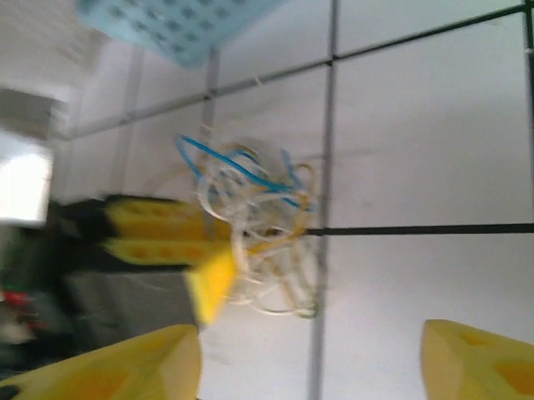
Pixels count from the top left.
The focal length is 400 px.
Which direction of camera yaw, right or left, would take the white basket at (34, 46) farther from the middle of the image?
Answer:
Right
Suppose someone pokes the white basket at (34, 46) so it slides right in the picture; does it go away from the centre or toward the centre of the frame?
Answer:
Toward the centre
